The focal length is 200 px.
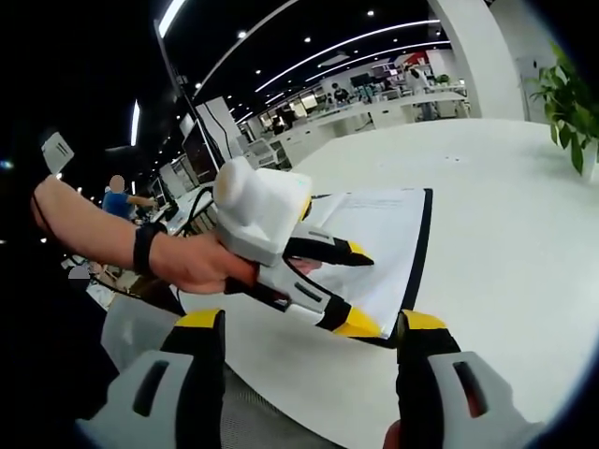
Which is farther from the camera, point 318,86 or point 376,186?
point 318,86

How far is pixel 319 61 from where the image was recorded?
4.237 meters

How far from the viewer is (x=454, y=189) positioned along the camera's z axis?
12.26 inches

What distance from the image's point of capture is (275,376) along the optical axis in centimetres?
18.8

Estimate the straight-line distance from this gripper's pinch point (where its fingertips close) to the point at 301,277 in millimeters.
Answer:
54

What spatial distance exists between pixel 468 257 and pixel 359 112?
2535mm

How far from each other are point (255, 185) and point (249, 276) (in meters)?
0.081

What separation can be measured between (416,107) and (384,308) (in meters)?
4.705

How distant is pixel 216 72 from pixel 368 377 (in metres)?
4.701

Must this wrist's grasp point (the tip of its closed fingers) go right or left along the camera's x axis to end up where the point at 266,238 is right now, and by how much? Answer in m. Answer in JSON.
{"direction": "left", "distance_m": 0.034}

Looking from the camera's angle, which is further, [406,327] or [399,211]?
[399,211]

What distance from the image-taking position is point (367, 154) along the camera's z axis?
667mm

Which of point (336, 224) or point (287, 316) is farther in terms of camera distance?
point (336, 224)

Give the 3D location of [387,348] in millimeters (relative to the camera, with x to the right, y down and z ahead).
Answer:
(84, 125, 167)

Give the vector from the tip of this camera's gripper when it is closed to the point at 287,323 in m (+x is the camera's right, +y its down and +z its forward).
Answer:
(-0.031, 0.068, 0.126)

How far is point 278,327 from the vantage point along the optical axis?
0.250 meters

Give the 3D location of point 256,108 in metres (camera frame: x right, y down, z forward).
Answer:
(-1.427, -3.412, 4.747)

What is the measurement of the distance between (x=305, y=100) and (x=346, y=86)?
1.336 meters

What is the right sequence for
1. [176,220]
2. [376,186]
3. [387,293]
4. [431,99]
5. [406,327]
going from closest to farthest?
[406,327]
[387,293]
[376,186]
[176,220]
[431,99]

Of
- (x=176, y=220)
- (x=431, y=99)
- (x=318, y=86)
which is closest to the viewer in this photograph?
(x=176, y=220)

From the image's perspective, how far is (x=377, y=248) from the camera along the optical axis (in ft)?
0.918

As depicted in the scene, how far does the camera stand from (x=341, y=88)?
4.725 meters

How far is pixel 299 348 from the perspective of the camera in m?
0.212

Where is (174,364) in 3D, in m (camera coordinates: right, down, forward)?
(-0.045, 0.046, 0.043)

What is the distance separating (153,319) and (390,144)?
2.909 feet

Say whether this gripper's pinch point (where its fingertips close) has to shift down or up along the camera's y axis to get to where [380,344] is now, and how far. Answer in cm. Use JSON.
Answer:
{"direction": "down", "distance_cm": 6.2}

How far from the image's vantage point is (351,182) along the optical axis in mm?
519
